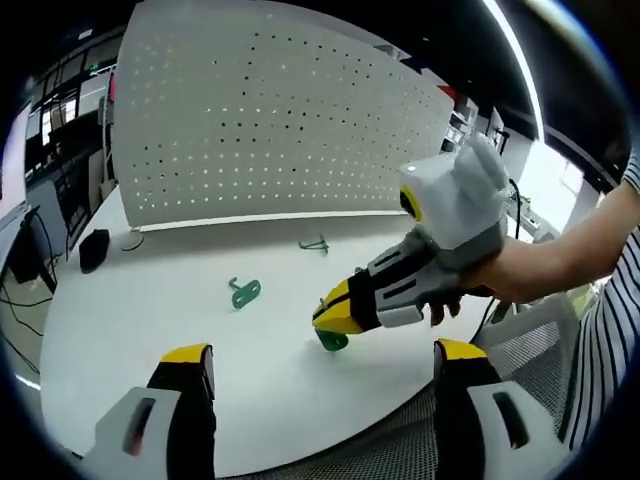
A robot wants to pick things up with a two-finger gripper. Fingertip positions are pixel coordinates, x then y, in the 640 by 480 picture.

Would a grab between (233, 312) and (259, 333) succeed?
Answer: No

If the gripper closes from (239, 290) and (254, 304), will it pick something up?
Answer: Yes

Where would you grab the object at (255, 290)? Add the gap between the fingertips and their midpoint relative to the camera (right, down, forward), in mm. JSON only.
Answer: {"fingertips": [[234, 289], [258, 306]], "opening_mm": 41, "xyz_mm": [-92, 63, 243]}

